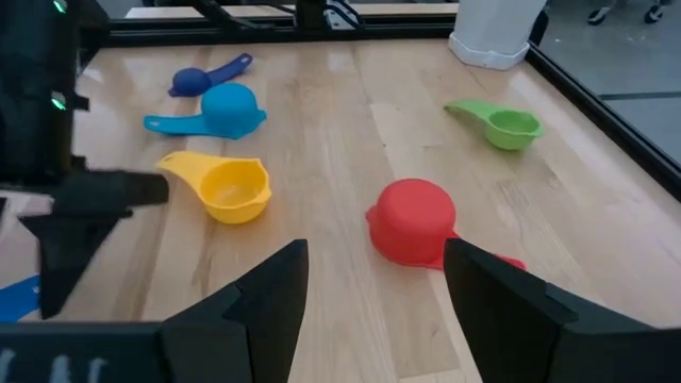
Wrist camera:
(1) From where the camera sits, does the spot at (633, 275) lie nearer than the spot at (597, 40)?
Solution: Yes.
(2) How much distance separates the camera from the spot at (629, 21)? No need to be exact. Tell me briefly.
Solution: It's 2987mm away.
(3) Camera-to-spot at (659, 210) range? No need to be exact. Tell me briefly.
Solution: It's roughly 359mm from the lens.
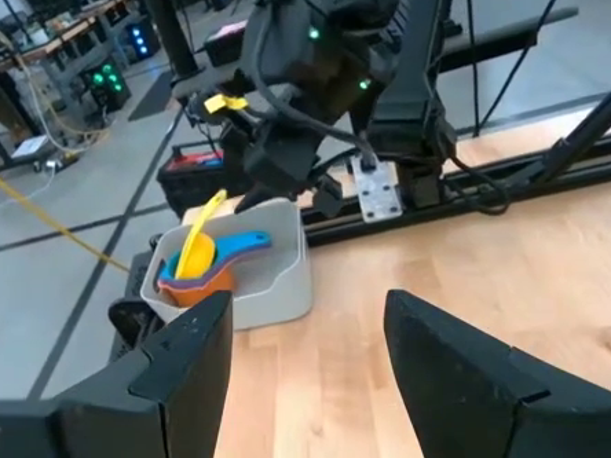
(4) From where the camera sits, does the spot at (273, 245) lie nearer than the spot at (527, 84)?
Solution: Yes.
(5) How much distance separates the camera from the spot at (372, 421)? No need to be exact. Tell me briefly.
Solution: It's 396mm away.
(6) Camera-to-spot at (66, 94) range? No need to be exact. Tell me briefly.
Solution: It's roughly 4063mm from the lens.
